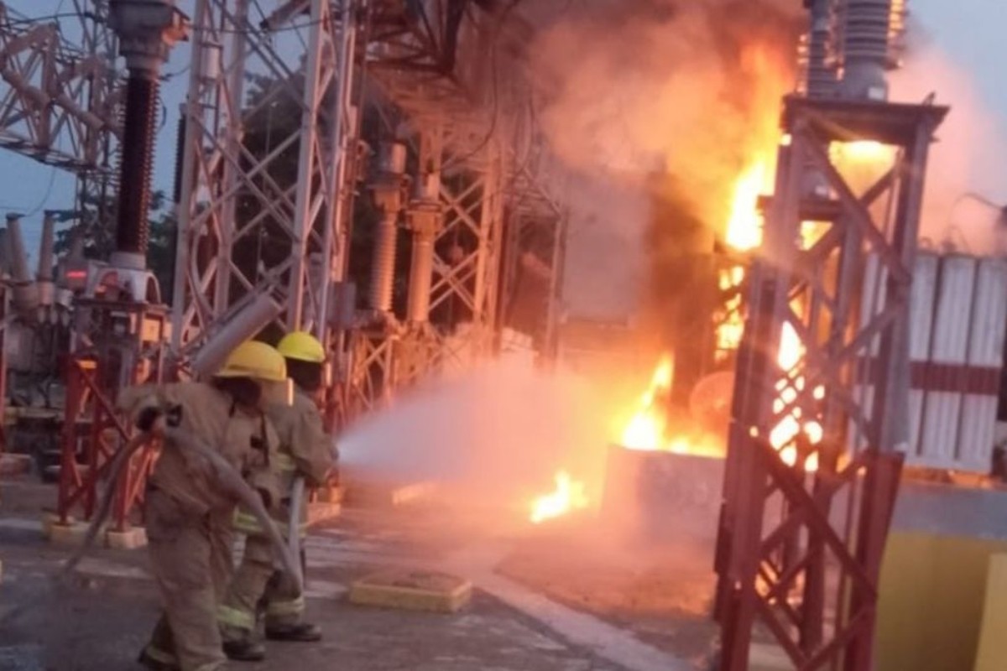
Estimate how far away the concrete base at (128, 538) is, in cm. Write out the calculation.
Edge pixels: (105, 543), (146, 537)
True size ≈ 33.1 cm
Size in the image = √((146 − 105)² + (543 − 537)²) = 41 px
Focal length ≈ 1460 px
Depth = focal length × true size / size in the image = 1460 × 33.1 / 41 = 1178.7 cm
